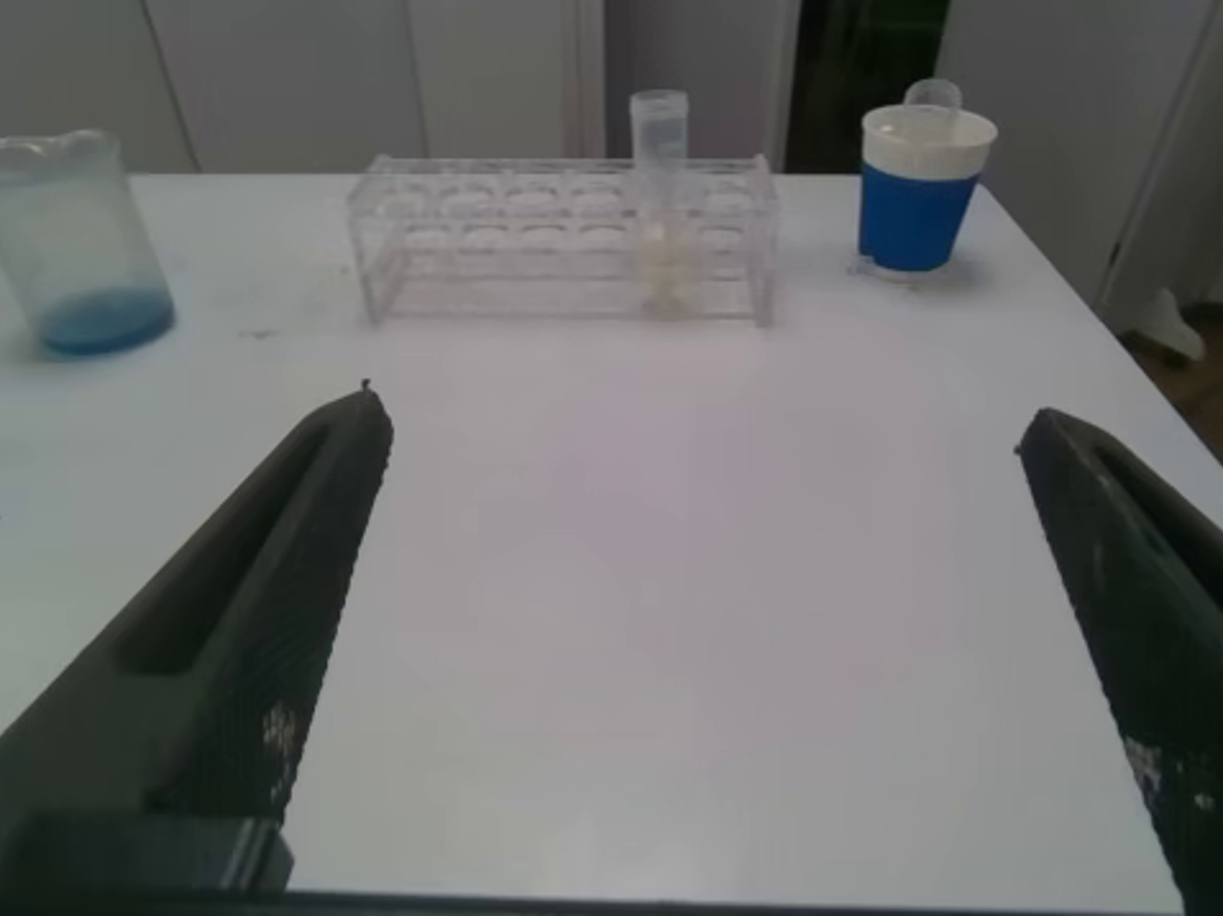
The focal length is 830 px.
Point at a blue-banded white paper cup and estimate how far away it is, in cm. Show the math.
Position in the image: (930, 144)
Edge pixels: (925, 271), (930, 107)
Size in pixels = sqrt((930 - 925)^2 + (271 - 107)^2) = 164 px
Physical size: about 9.6 cm
Depth = focal length * physical size / size in pixels = 830 * 9.6 / 164 = 48.6 cm
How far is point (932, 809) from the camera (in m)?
0.260
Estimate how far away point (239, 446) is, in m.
0.403
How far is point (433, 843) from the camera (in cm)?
25.4
